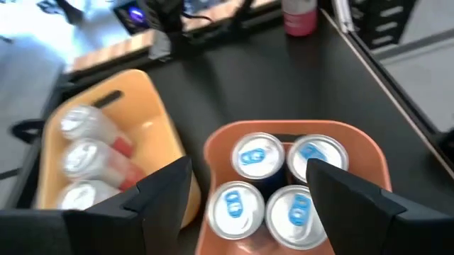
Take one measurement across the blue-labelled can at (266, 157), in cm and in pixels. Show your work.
Actual span: about 4.9 cm
Edges: (246, 178), (281, 143)
Span in pixels = sqrt((281 - 246)^2 + (178 - 143)^2) = 49 px
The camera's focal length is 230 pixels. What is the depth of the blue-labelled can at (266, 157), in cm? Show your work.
Distance from the camera = focal length * actual span / span in pixels = 230 * 4.9 / 49 = 23.0 cm
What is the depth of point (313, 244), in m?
0.176
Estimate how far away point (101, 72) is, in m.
0.665
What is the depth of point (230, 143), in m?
0.284
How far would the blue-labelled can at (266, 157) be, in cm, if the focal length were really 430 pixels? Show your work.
Distance from the camera = focal length * actual span / span in pixels = 430 * 4.9 / 49 = 43.0 cm
